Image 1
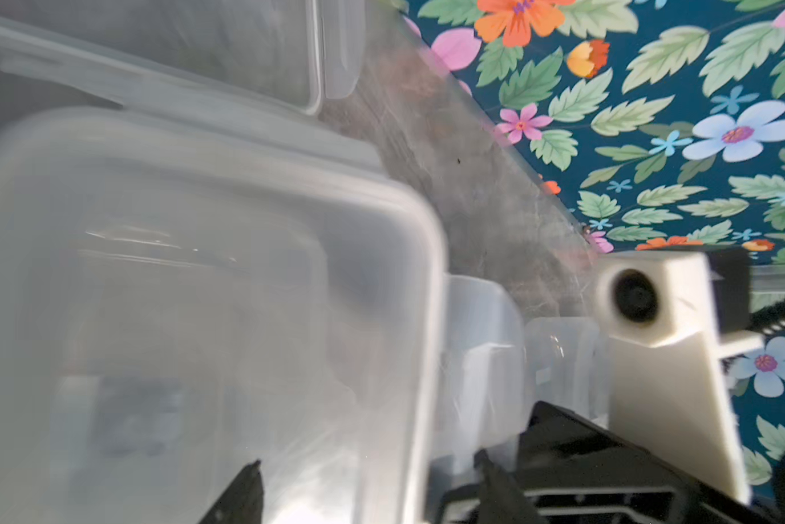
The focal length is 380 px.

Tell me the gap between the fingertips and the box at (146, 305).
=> 14.2 cm
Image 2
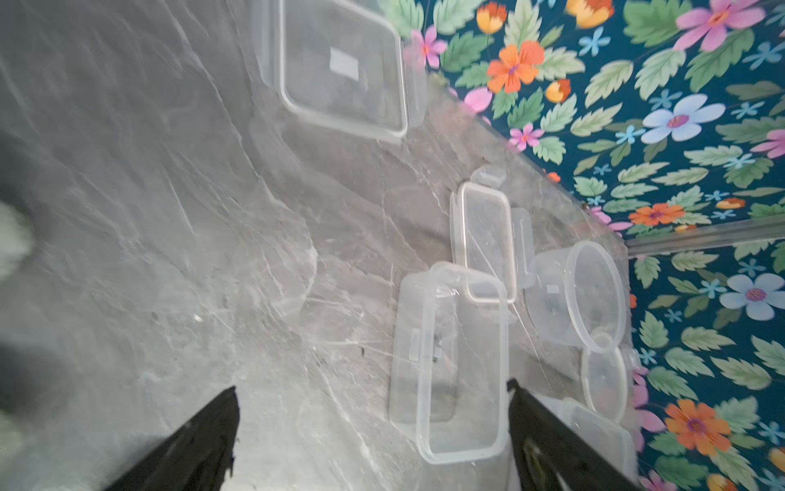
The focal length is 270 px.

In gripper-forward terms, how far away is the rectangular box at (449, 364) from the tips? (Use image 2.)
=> 18.9 cm
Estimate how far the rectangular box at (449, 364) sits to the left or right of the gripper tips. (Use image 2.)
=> right 9.0 cm
